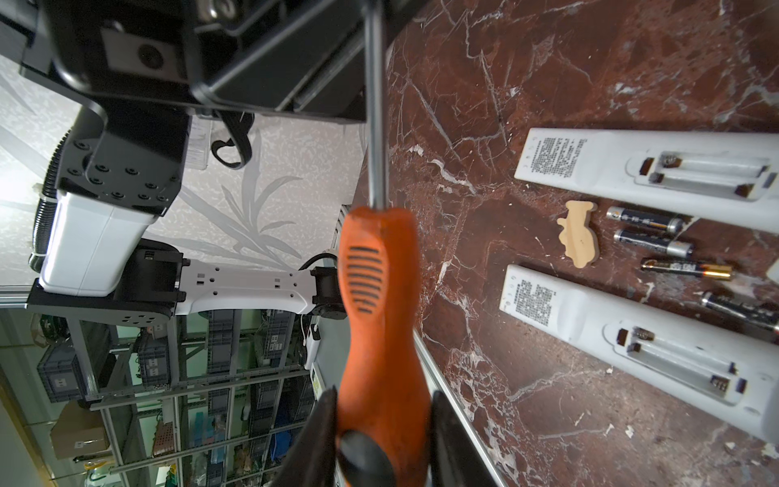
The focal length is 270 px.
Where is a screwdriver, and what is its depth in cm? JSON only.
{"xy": [382, 445], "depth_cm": 7.3}
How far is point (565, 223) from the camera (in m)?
0.254
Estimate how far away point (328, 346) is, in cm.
82.8
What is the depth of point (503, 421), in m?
0.307
